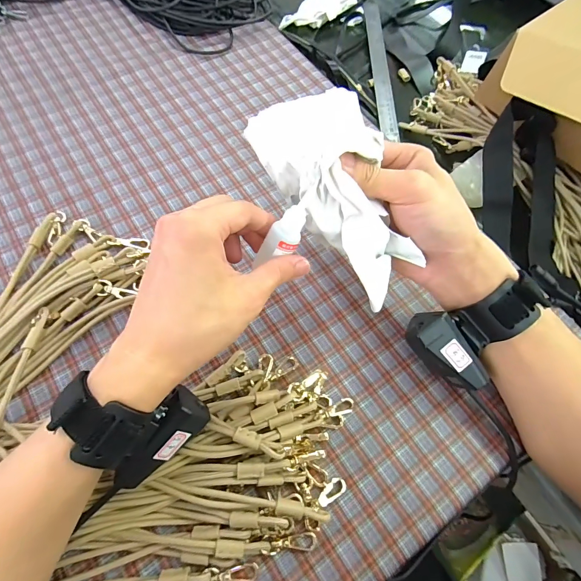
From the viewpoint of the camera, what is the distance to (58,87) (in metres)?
0.44

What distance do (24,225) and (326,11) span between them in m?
0.57

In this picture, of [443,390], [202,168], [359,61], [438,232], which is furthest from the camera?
[359,61]

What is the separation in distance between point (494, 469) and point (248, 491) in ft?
0.67

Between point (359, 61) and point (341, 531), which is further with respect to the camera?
point (359, 61)

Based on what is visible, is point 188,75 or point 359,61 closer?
point 188,75

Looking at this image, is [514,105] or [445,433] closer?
[445,433]

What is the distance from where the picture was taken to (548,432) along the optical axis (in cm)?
25.7

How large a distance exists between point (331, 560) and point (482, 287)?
0.764ft

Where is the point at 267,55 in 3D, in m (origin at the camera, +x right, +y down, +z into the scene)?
(-0.032, -0.337, 0.490)

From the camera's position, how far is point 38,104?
42.2cm

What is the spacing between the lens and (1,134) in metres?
0.40

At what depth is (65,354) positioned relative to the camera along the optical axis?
0.29 metres

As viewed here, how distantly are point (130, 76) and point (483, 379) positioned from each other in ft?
1.80

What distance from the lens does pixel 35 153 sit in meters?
0.39

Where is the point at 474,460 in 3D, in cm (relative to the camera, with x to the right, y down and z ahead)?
(15.5, 14.4, 27.9)

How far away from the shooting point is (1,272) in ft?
1.05

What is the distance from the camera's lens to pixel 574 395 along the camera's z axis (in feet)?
0.80

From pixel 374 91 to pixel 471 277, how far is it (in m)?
0.40

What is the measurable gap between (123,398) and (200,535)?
0.422ft

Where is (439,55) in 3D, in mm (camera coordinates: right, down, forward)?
(238, -374, 544)

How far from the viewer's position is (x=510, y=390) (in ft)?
0.89

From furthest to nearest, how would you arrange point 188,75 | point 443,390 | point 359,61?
point 359,61, point 188,75, point 443,390
